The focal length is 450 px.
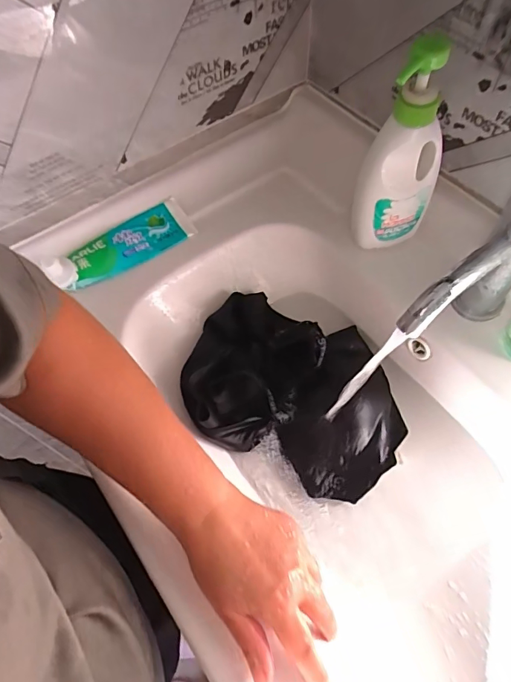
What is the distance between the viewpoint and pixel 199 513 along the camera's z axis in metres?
0.319

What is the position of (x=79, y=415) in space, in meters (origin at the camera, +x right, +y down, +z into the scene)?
(-0.122, 0.051, 0.310)

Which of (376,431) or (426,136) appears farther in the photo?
(376,431)

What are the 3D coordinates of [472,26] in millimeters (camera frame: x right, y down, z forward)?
(189, -273, 391)

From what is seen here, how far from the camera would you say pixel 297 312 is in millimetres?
590

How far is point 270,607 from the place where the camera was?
30.4 cm

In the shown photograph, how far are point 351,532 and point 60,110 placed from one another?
50.8 cm

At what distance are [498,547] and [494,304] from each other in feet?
0.773

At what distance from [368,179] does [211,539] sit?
0.352m

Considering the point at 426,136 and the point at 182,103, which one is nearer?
the point at 426,136

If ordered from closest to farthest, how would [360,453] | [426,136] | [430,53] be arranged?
[430,53] < [426,136] < [360,453]

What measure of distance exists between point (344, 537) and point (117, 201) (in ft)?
1.477

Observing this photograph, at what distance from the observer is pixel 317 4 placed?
0.509m

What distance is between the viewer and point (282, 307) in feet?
1.924

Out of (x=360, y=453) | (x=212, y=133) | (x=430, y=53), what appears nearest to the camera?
(x=430, y=53)

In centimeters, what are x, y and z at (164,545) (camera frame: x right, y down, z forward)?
(-7.3, 16.4, 36.1)

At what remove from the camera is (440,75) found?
17.07 inches

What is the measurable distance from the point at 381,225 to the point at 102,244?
0.313 meters

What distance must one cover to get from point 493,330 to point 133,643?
436 millimetres

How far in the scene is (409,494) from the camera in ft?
1.554

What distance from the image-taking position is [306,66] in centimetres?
57.2

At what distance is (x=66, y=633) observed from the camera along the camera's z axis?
0.683ft

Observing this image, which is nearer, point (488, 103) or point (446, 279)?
point (446, 279)
